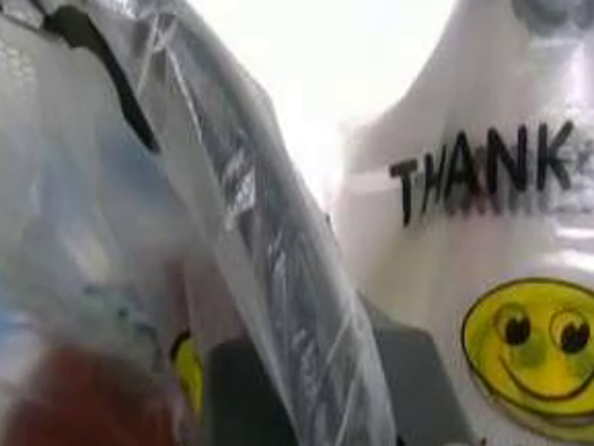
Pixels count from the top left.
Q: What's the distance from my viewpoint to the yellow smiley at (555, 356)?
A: 40 cm from the camera.
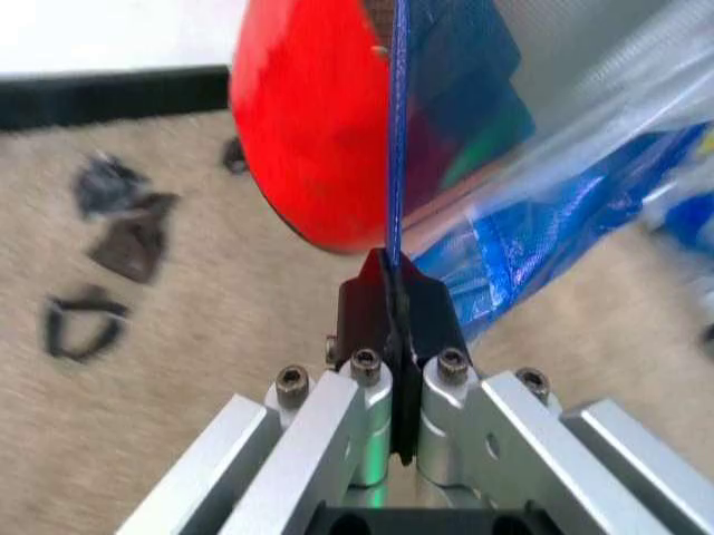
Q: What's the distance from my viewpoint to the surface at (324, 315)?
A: 43 cm from the camera.
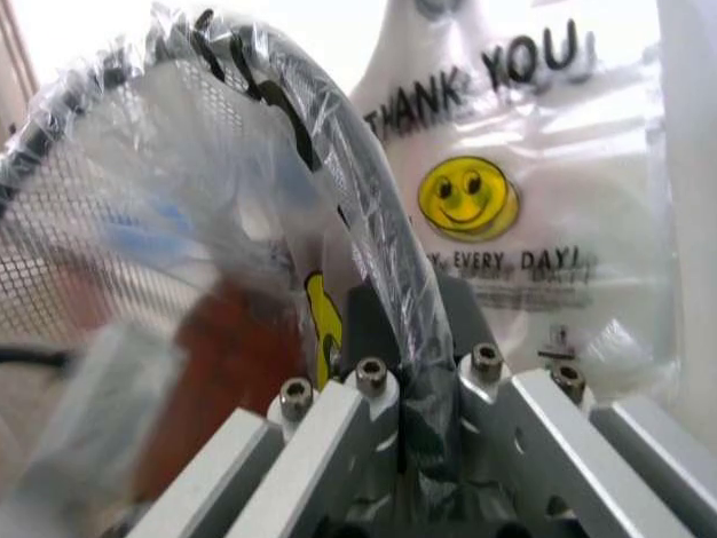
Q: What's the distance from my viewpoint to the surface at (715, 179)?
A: 32 cm from the camera.
